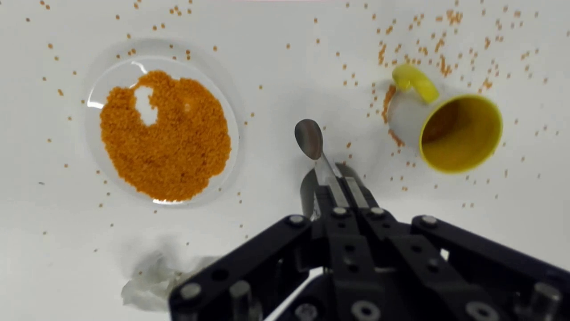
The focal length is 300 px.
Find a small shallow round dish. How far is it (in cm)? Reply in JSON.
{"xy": [116, 70], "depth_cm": 35.2}
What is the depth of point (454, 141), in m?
0.361
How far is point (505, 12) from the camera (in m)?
0.352
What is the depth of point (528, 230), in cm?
46.0
